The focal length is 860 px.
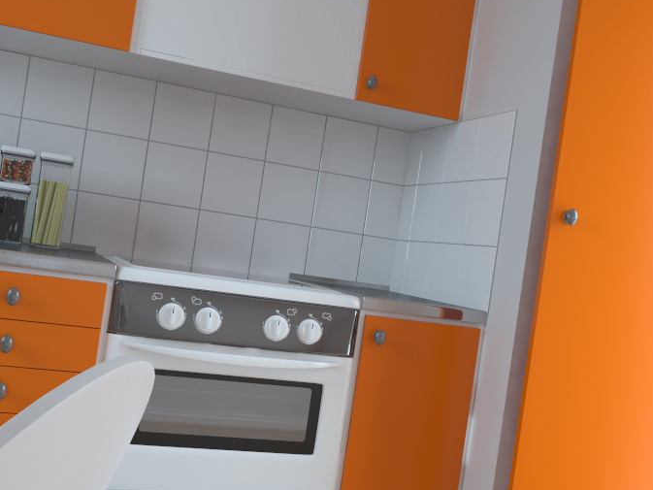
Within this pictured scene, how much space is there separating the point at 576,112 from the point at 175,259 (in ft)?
4.26

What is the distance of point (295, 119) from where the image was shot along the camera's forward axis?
9.23ft

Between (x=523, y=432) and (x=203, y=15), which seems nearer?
(x=523, y=432)

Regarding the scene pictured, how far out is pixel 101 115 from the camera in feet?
8.57

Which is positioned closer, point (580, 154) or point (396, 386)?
point (580, 154)

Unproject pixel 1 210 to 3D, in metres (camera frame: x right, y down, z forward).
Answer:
(-0.88, -0.09, 2.33)

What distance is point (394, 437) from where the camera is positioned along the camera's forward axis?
2.23 metres

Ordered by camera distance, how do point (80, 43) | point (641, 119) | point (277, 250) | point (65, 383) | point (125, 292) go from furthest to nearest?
point (277, 250) → point (80, 43) → point (641, 119) → point (125, 292) → point (65, 383)

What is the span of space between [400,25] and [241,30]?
1.57 feet

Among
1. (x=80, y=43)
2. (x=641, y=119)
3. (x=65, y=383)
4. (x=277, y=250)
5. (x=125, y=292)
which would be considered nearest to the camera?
(x=65, y=383)

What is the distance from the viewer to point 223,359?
202cm

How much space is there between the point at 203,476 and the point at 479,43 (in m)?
1.48

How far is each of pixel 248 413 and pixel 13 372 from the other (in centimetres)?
56

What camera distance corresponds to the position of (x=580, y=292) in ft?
6.87

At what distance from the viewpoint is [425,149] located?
282cm

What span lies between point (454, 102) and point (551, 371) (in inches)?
36.1

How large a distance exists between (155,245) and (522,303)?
1.15 metres

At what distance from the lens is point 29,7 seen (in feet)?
7.21

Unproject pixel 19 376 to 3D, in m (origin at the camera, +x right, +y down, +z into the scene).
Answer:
(-0.69, 0.30, 1.92)

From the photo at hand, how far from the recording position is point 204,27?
2359 millimetres

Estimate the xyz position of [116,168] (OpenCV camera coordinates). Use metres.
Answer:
(-0.64, -0.23, 2.63)

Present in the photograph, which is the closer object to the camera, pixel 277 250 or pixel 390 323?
pixel 390 323

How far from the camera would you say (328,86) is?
2.48 m
